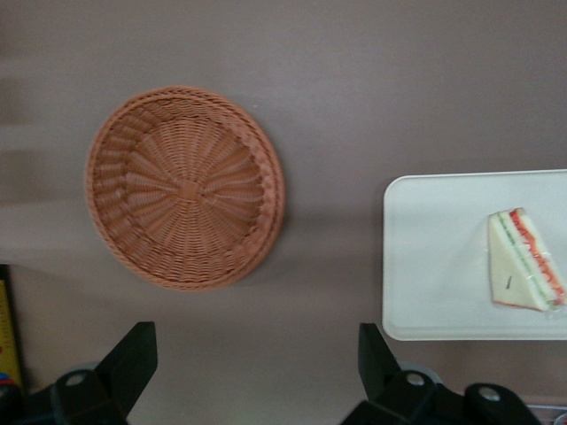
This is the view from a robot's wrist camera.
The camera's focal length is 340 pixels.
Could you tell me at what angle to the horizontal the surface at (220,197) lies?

Approximately 1 degree.

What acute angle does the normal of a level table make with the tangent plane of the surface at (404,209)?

Approximately 89 degrees.

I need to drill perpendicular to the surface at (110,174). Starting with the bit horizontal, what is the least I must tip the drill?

Approximately 35 degrees.

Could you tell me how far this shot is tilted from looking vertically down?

Approximately 12 degrees.

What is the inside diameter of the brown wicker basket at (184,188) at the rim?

Approximately 0.274 meters.

